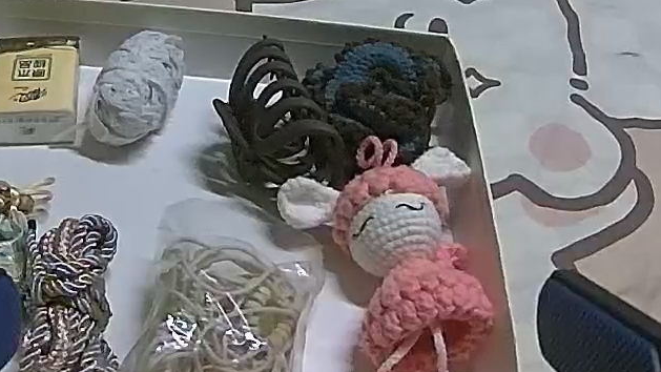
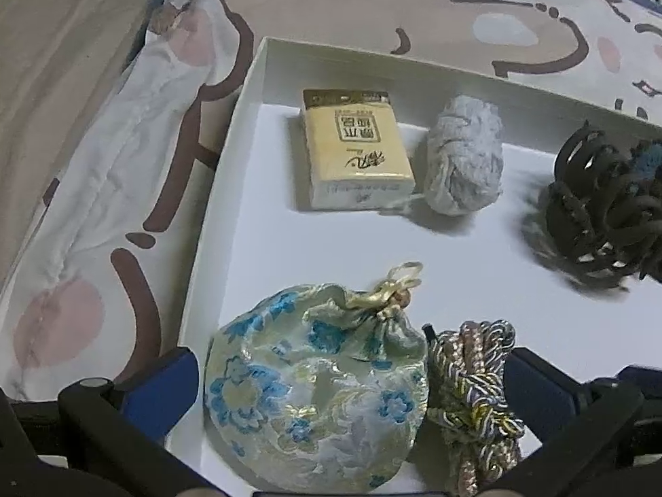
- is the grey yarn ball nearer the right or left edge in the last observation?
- right
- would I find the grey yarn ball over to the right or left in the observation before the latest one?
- left
